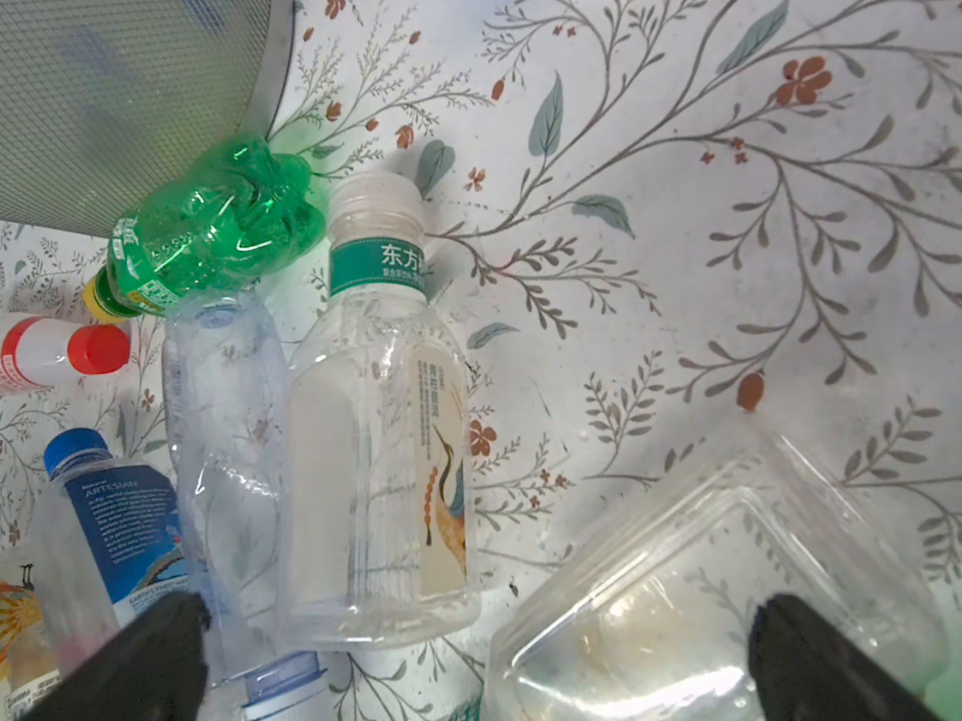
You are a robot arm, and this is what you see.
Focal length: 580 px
<question>Is the green bottle seen at (228, 222) more or less of a hazard to an arm working on the left side of the view than to one on the right?</question>
<answer>More.</answer>
<question>The blue cap seen at (80, 440) would fall on which page of a book spread, left or right, if the image is printed mirrored?</question>
<answer>Right.</answer>
<question>From the camera's view, which side of the gripper, left or right, is the same side the red cap seen at (97, 351) is on?</question>
<answer>Left.</answer>
<question>If the arm carries something sideways from the blue cap seen at (80, 440) to the green bottle seen at (228, 222), which direction does it move across the picture, right or left?</question>
<answer>Right.</answer>
